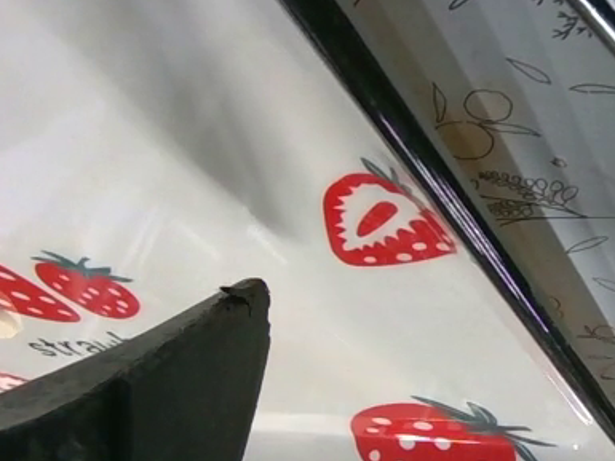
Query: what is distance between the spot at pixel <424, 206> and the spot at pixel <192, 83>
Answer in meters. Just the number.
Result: 0.050
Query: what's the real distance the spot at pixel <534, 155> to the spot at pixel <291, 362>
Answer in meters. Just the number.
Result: 0.142
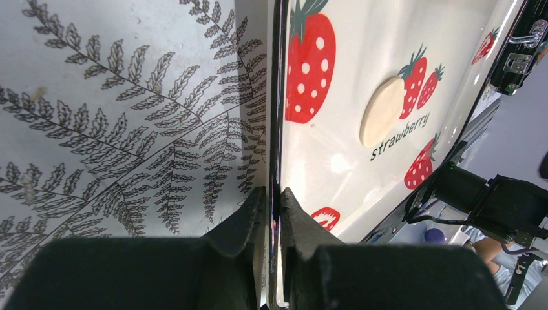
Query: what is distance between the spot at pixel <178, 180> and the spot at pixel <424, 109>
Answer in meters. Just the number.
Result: 0.243
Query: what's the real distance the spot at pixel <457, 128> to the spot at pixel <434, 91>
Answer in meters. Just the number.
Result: 0.154
